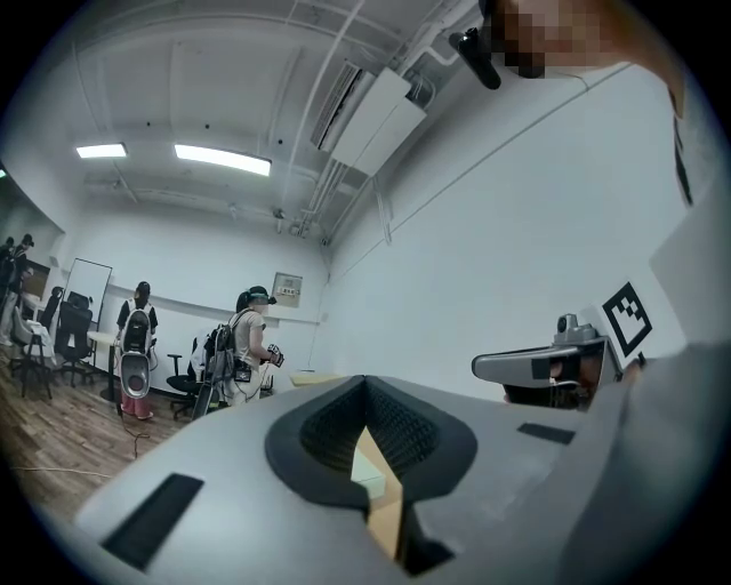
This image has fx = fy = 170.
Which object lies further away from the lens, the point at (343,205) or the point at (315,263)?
The point at (315,263).

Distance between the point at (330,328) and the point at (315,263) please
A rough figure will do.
Around 1.3 m.

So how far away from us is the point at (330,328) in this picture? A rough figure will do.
Around 2.6 m.

